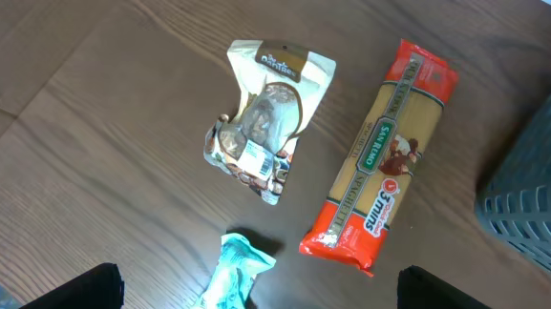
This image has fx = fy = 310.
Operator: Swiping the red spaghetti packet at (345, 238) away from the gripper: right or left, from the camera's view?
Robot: right
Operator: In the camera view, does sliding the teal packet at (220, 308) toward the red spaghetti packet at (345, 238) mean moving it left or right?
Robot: right
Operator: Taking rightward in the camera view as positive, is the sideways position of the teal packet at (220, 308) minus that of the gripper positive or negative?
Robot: negative
